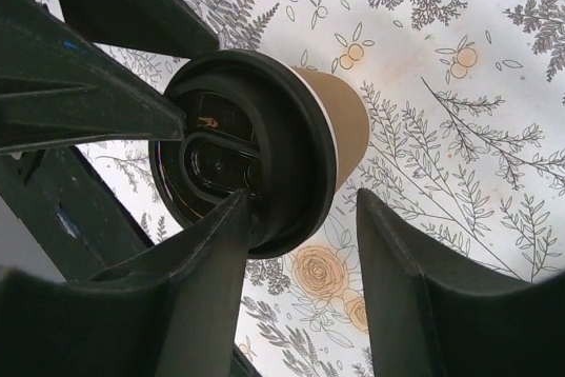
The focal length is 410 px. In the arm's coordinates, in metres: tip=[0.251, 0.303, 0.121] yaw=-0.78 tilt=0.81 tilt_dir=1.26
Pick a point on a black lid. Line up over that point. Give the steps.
Black lid: pixel (258, 135)
Going straight down, the gripper lands at: (302, 198)
Gap right in the image ≈ -0.013 m
Gap up in the image ≈ 0.024 m
Image right, in the arm's axes = (cos(yaw), sin(yaw)) = (cos(-0.78), sin(-0.78)) = (0.711, -0.703)
Image up, in the arm's axes = (-sin(yaw), cos(yaw)) = (0.703, 0.711)
Move = gap right × image right + gap up × image up = -0.013 × (0.711, -0.703) + 0.024 × (0.703, 0.711) = (0.008, 0.026) m
Target = tip + move = (0.251, 0.303) + (0.008, 0.026) = (0.259, 0.329) m
Length of the move = √(0.008² + 0.026²) = 0.027 m
Lined up before moving (within 0.02 m)? 0.027 ≥ 0.02, so no
